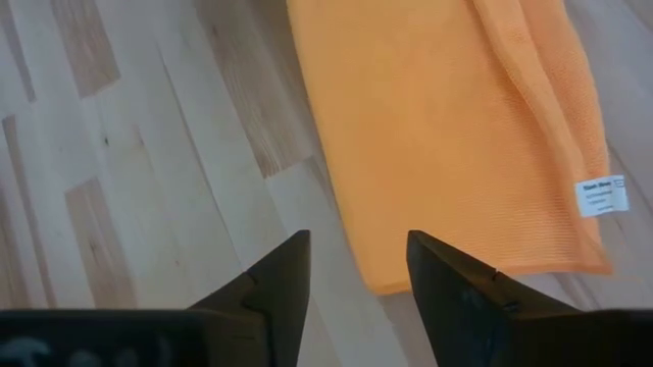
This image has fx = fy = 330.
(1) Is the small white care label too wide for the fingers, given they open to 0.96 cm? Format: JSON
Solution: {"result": true}
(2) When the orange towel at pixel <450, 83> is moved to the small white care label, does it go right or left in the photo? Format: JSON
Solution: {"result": "right"}
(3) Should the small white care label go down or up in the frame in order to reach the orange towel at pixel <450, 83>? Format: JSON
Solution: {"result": "up"}
